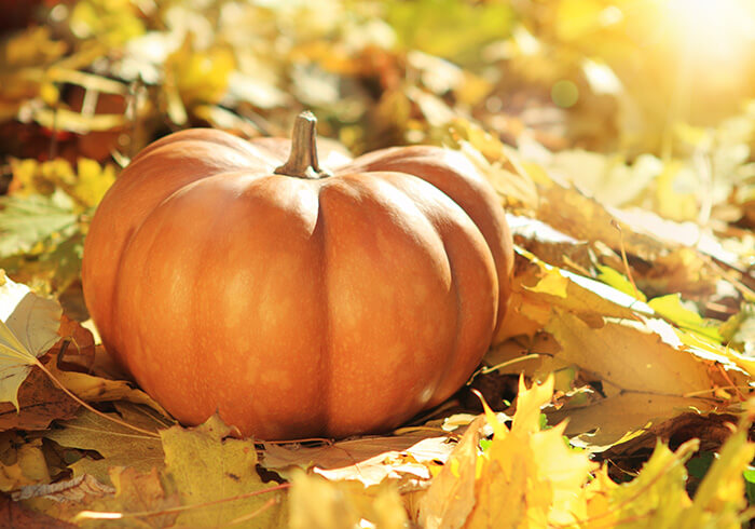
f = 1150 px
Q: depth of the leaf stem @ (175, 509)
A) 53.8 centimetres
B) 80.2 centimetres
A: A
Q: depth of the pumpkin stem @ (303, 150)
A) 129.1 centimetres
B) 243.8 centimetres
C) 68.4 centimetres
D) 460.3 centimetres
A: C
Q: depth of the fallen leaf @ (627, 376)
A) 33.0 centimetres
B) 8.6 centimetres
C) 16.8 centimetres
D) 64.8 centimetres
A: D
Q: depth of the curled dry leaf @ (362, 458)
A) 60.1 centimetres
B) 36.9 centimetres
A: A
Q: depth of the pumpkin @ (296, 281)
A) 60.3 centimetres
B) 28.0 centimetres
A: A
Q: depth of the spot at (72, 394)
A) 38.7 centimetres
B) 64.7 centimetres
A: B
